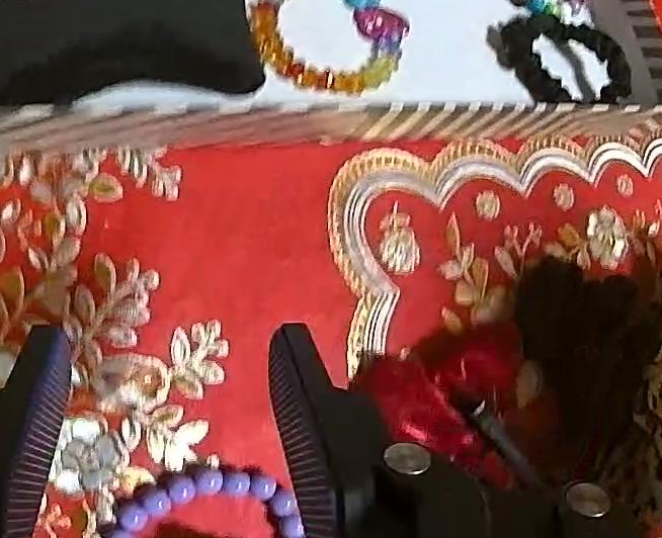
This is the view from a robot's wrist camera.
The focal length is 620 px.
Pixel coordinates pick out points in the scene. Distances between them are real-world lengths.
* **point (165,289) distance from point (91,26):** 9.6 cm.
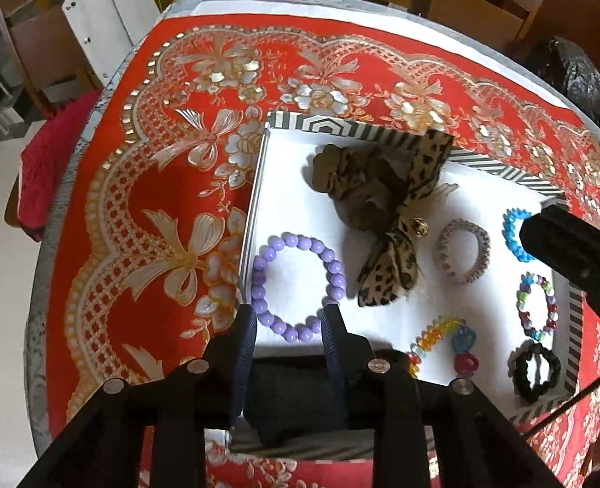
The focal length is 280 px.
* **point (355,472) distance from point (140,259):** 22.9 cm.
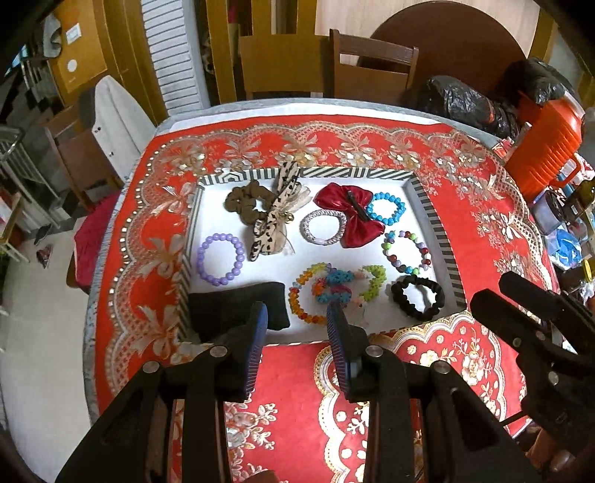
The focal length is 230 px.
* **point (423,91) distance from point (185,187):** 93.0 cm.
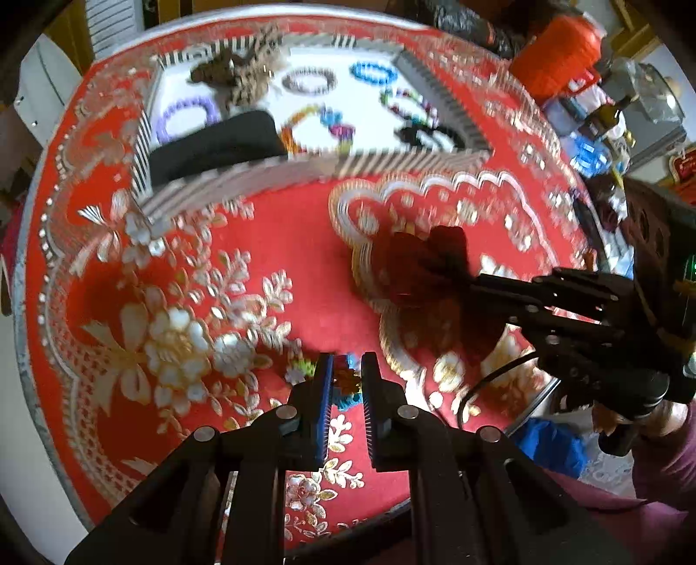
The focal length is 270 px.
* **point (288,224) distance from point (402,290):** 9.4 cm.
